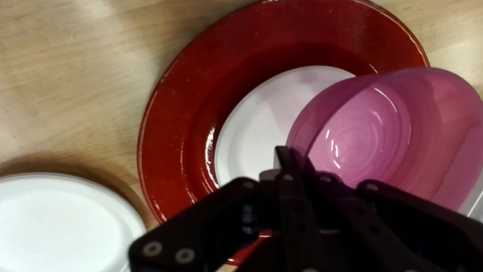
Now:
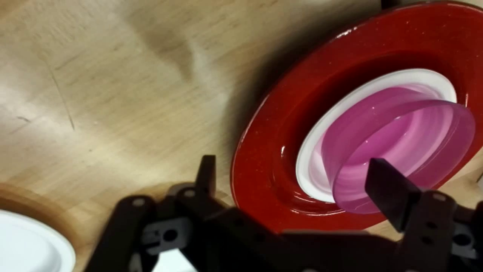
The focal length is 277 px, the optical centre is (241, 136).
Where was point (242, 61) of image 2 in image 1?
[174, 17]
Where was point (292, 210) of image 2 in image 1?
hidden
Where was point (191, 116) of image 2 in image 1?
[112, 65]
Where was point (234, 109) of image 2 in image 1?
[160, 71]
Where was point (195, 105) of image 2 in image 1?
[118, 53]
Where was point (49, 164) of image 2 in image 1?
out of view
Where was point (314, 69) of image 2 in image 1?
[241, 36]
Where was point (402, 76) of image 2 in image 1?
[328, 72]
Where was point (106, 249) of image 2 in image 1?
on the gripper
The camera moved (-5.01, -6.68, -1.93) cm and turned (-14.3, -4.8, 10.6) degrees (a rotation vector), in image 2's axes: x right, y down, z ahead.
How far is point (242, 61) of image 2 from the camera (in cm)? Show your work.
Same point in image 1: (174, 17)
Lens distortion: small
Corrected for the turn = (174, 17) rotated by (14.3, 4.8, -10.6) degrees = (160, -57)
Parallax in y = -57 - 61 = -118 px
Pixels from centre = -57 - 136 = -193 px
Depth = (focal length * move down - pixels from centre * move ahead) / parallax = (277 * (-6.68) - (-193) * (-1.93)) / (-118) = (-1850.36 - 372.49) / (-118) = -2222.85 / (-118) = 18.8 cm
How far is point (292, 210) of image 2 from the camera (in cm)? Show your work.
Same point in image 1: hidden, so can't triangulate
Estimated depth: about 28.2 cm
